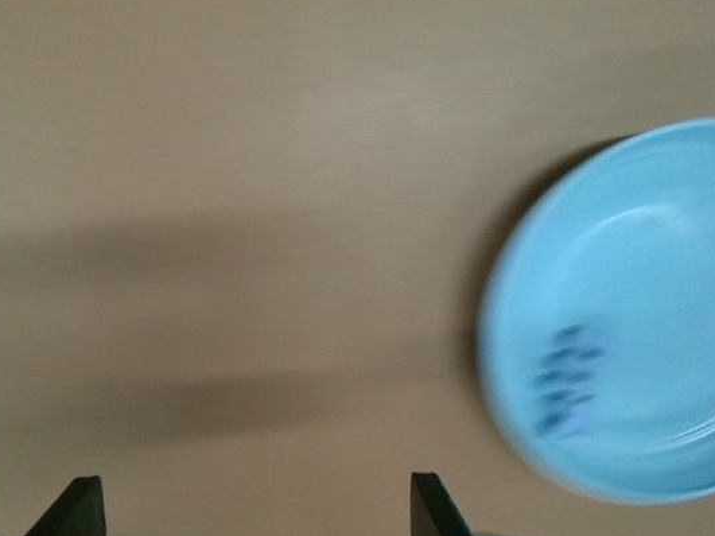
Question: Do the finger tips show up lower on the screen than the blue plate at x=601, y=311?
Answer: Yes.

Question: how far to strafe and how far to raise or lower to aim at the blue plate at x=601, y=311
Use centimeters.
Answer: 17.7 cm right and 3.7 cm up in the end effector's frame.

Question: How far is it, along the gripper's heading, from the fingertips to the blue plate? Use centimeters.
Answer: About 11.5 cm, forward only.

